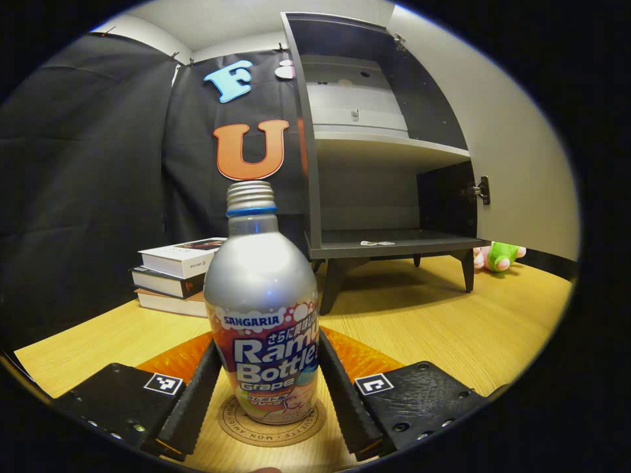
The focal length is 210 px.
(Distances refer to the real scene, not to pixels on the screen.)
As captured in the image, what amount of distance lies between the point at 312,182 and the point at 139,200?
36.6cm

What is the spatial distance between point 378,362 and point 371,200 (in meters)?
0.250

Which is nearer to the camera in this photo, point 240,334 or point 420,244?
point 240,334

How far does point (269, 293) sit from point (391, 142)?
15.8 centimetres

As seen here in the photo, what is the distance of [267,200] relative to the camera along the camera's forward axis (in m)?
0.093

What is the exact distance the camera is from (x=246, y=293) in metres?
0.075

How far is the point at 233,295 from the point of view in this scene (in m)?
0.075

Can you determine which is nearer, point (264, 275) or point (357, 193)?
point (264, 275)

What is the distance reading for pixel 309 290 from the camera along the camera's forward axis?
0.089 m

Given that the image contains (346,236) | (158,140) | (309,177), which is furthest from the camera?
(158,140)

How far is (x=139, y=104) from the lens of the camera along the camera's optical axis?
23.9 cm

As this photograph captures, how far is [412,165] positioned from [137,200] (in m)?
0.466

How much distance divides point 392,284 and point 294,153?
0.980ft

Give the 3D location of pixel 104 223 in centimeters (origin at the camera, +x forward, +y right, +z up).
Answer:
(23.0, -36.7, 3.0)

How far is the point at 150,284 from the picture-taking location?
0.537 feet

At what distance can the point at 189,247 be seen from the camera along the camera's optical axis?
20.6 cm

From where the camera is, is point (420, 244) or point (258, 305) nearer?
point (258, 305)

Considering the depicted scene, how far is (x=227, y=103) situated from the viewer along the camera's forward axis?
1.161ft

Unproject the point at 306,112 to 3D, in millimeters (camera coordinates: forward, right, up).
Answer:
(144, -2, 115)

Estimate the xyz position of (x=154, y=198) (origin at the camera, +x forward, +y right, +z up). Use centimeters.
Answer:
(32.7, -32.2, 9.1)

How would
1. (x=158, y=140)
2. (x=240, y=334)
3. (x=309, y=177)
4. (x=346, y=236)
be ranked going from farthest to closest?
(x=158, y=140) → (x=346, y=236) → (x=309, y=177) → (x=240, y=334)

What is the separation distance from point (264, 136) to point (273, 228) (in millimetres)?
351

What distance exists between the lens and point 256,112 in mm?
360
